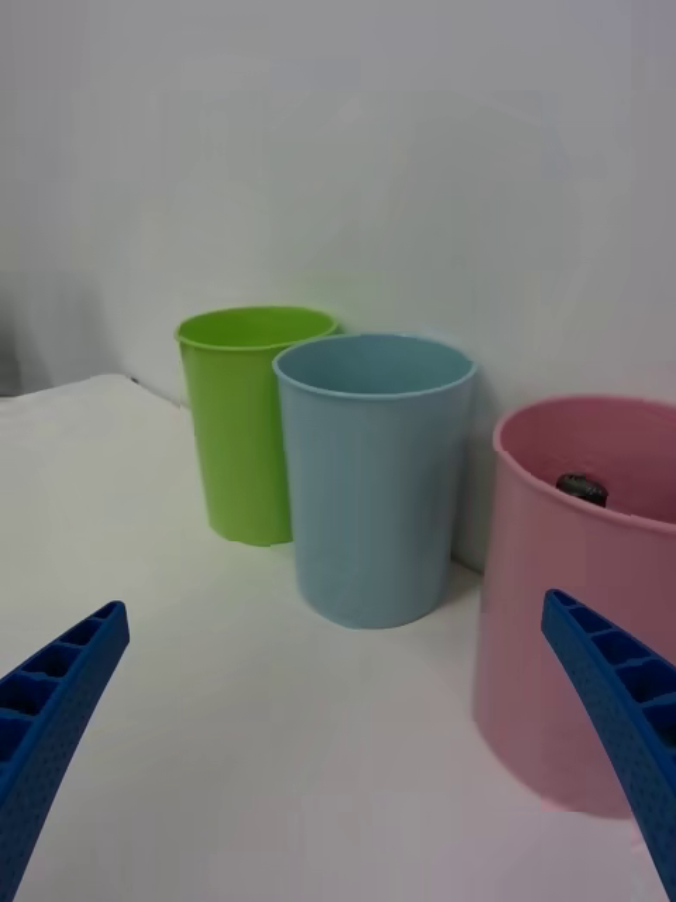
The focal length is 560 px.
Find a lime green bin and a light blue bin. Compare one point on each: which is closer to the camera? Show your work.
Lime green bin: at (231, 384), depth ≈ 50.5 cm
Light blue bin: at (373, 453), depth ≈ 40.6 cm
Compare the depths: 40.6 < 50.5
Closer: light blue bin
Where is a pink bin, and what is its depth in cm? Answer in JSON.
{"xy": [627, 561], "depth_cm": 25.8}
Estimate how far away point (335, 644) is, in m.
0.471
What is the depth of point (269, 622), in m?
0.495
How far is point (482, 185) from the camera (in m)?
0.428
